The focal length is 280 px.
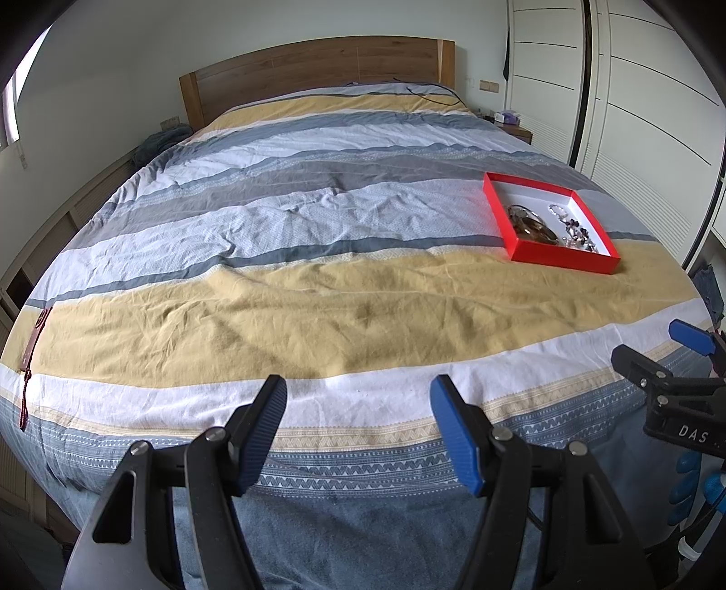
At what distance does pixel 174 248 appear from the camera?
1.286 feet

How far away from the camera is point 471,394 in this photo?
0.207 m

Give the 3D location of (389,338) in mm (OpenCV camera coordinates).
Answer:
(27, 30, 253)

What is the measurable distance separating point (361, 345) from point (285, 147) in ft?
2.405

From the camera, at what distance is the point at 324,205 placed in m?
0.437

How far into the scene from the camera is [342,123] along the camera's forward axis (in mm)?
921

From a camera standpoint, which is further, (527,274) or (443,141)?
(443,141)

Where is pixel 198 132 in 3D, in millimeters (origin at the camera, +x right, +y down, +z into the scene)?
(-930, -1005, 1190)

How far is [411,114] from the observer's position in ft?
3.470

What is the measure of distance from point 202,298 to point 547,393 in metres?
0.390

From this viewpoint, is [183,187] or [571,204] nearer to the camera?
[571,204]

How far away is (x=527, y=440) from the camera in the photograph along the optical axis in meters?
0.184

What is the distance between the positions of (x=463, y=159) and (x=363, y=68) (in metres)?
1.408

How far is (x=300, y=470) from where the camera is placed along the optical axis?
0.567 feet

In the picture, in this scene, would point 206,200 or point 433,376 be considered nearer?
point 433,376

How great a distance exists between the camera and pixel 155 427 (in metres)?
0.197

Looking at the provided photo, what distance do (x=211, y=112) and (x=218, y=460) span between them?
6.962ft
